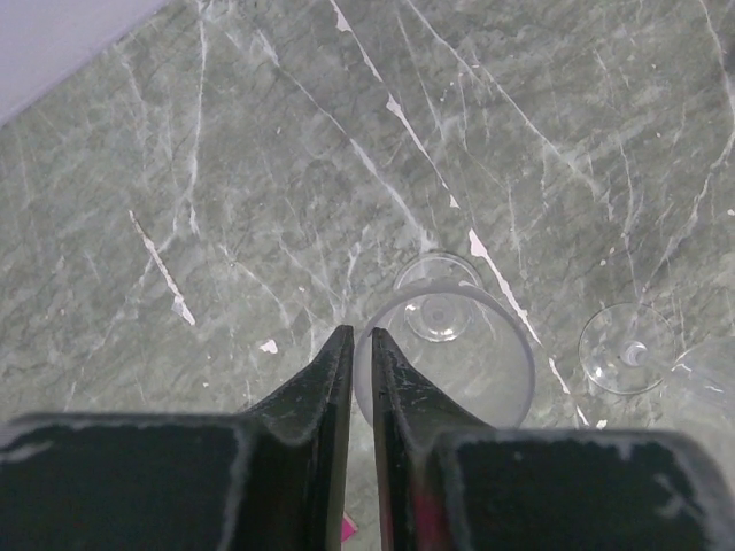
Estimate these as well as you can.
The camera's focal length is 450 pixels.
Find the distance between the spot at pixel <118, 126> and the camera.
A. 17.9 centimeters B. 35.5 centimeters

B. 35.5 centimeters

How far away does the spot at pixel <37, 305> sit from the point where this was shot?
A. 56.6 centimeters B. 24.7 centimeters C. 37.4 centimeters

C. 37.4 centimeters

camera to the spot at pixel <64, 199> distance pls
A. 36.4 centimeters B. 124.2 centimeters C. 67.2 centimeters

A. 36.4 centimeters

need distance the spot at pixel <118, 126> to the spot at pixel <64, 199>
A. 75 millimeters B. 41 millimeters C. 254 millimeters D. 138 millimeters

A. 75 millimeters

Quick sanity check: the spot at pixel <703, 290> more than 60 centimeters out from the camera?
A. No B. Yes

A. No

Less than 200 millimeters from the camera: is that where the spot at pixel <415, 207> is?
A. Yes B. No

B. No

